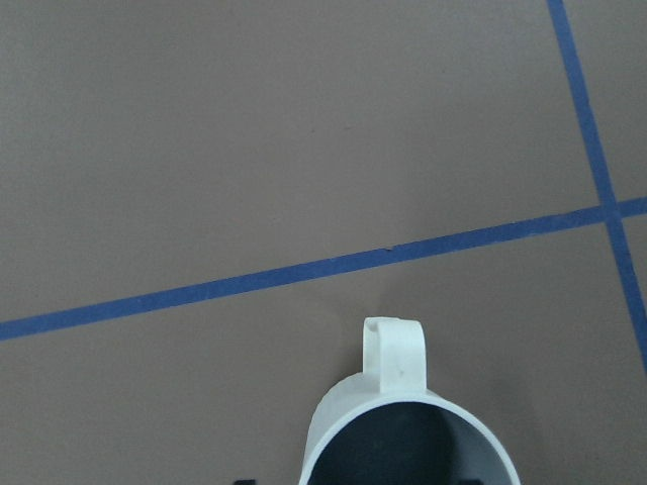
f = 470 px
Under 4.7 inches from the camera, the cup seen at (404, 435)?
no
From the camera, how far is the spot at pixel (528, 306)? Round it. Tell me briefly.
Roughly 11 inches from the viewpoint.
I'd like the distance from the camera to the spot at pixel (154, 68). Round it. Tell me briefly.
11 inches or so.
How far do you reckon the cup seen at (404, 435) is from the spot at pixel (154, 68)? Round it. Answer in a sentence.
It's about 10 inches.
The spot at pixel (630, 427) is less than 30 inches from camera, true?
yes
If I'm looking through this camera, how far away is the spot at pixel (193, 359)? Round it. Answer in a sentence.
That's 10 inches.
